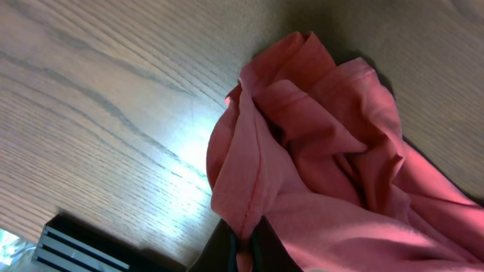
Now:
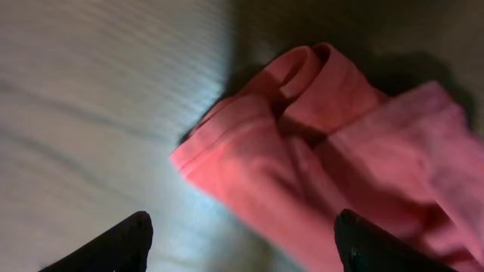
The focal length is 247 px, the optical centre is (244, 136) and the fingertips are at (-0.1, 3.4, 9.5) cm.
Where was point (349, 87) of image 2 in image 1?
[318, 58]
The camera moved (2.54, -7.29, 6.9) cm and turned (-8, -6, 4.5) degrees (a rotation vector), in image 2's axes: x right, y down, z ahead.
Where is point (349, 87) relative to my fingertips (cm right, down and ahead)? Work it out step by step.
In image 1: (318, 58)
Lens distortion: small
With the camera's turn undone = (318, 58) rotated by (8, 6, -4.5) degrees = (344, 7)
Parallax in y = 7 - 87 = -80 px
Pixels from centre = 7 - 136 = -129 px
Depth = (focal length × move down - pixels from centre × move ahead) / parallax = (247 × (-7.29) - (-129) × 6.9) / (-80) = (-1800.63 - (-890.1)) / (-80) = -910.53 / (-80) = 11.4 cm
Right of the camera = (x - centre x) × depth / focal length = (349 - 244) × 11.4 / 247 = 4.8 cm
Down from the camera = (y - centre y) × depth / focal length = (87 - 136) × 11.4 / 247 = -2.3 cm
Offset = (right, down, depth) - fingertips = (4.8, -2.3, 11.4) - (-0.1, 3.4, 9.5) = (4.9, -5.7, 1.9) cm
Between the fingers? no
